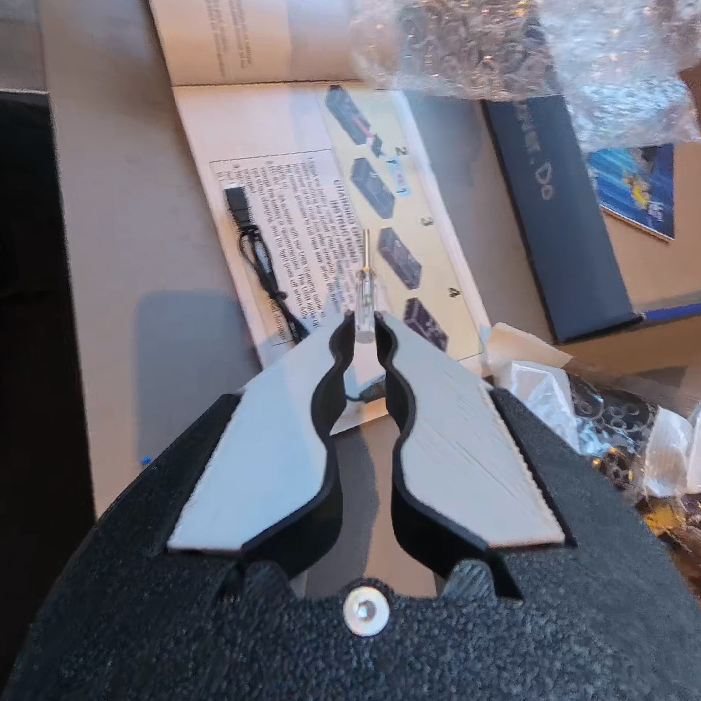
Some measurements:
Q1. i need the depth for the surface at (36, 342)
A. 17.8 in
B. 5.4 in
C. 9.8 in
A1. C

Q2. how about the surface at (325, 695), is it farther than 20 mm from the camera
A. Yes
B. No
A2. A

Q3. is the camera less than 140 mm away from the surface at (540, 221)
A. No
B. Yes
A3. A

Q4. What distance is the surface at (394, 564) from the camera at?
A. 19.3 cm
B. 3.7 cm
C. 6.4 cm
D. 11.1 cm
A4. A

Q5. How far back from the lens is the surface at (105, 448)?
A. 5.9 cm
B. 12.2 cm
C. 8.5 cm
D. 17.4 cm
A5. D

